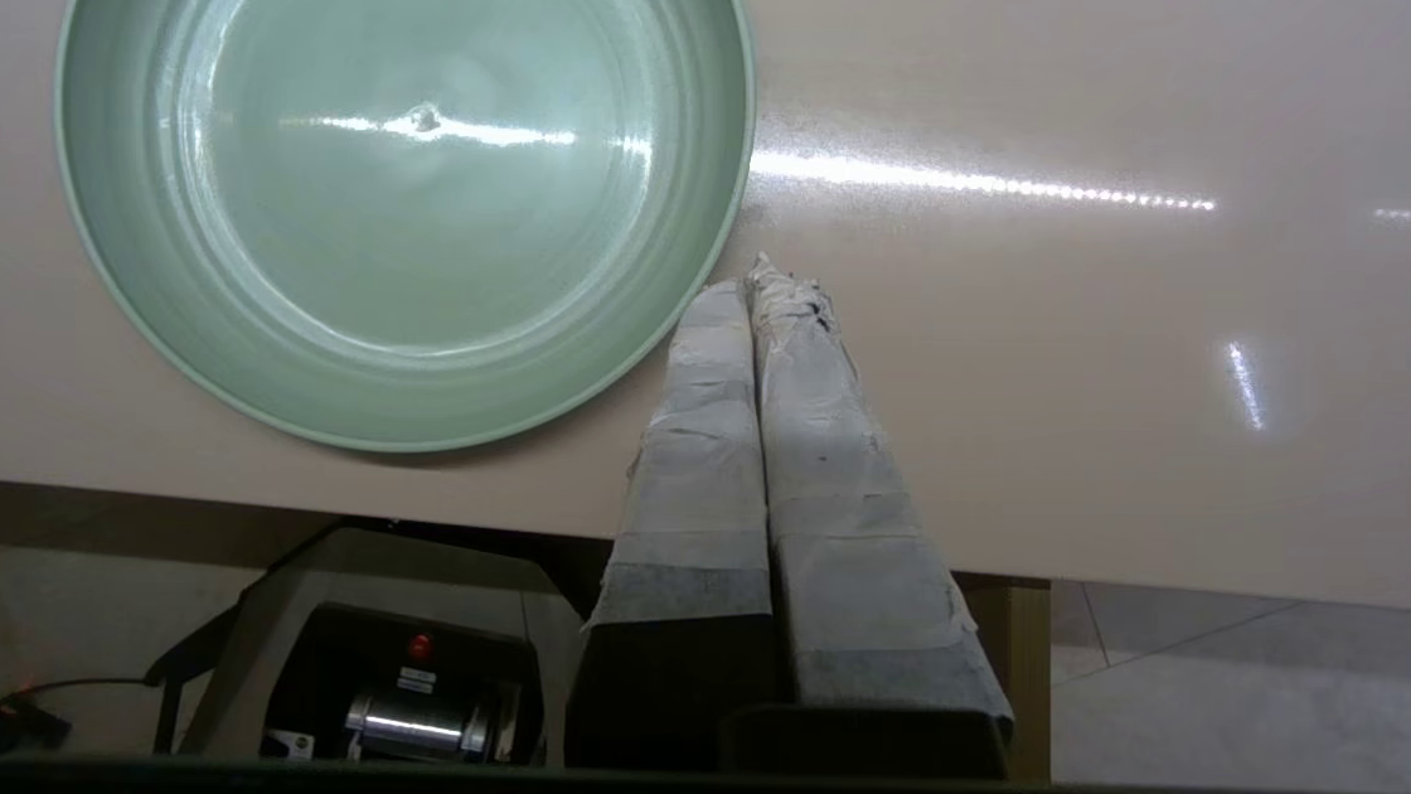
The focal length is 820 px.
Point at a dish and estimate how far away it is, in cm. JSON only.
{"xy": [406, 153], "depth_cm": 26.5}
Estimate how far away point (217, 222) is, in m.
0.260
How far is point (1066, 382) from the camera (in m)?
0.264
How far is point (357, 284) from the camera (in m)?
0.262
